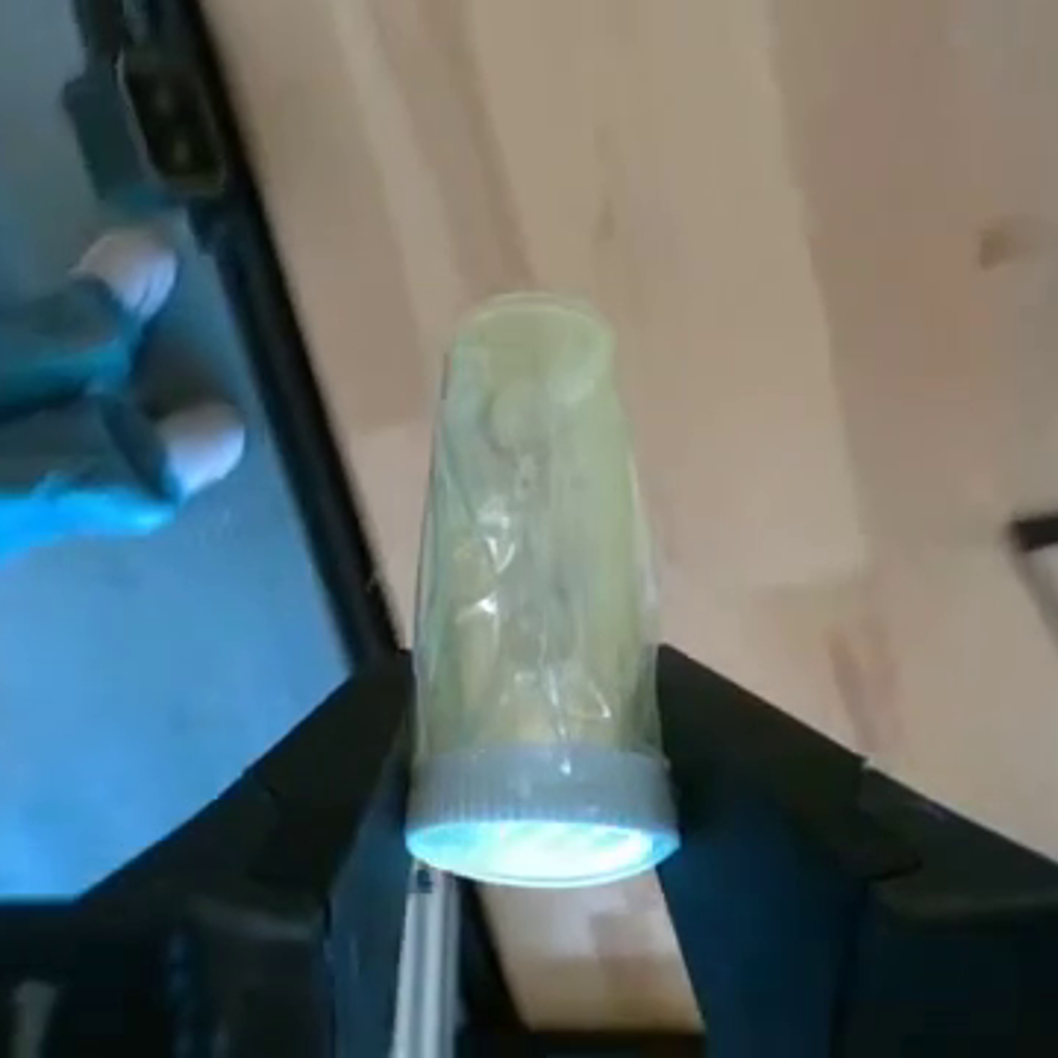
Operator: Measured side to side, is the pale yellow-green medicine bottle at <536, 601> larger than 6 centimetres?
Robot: no
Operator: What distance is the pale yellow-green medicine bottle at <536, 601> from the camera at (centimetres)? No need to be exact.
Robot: around 10 centimetres
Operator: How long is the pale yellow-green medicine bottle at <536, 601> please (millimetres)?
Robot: around 68 millimetres
